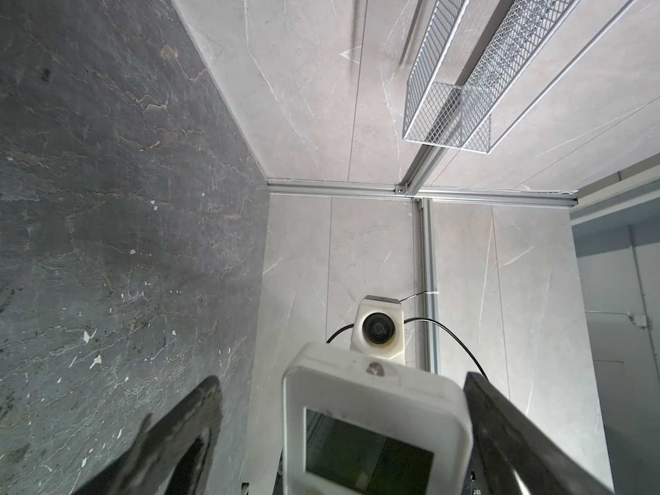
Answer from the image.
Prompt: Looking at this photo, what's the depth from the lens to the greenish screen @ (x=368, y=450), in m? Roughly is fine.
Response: The z-distance from the camera to the greenish screen @ (x=368, y=450) is 0.08 m.

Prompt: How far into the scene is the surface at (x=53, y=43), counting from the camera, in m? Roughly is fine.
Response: Measured from the camera, the surface at (x=53, y=43) is 0.19 m away.

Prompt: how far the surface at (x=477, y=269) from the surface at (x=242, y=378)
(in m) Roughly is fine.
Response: The distance separating the surface at (x=477, y=269) and the surface at (x=242, y=378) is roughly 0.69 m.

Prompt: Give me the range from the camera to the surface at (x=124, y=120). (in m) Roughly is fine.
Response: The surface at (x=124, y=120) lies at roughly 0.25 m from the camera.

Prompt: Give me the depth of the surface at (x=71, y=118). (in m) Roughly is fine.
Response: From where the picture was taken, the surface at (x=71, y=118) is about 0.21 m away.

